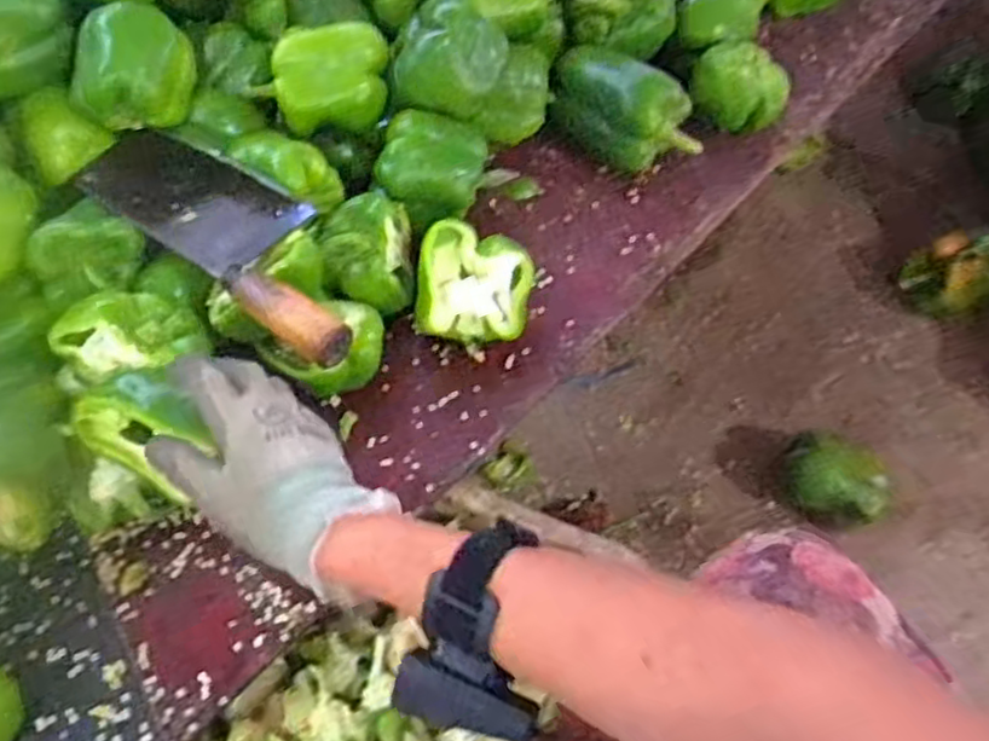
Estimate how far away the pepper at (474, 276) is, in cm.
63.8
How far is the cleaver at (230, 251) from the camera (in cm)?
58.2
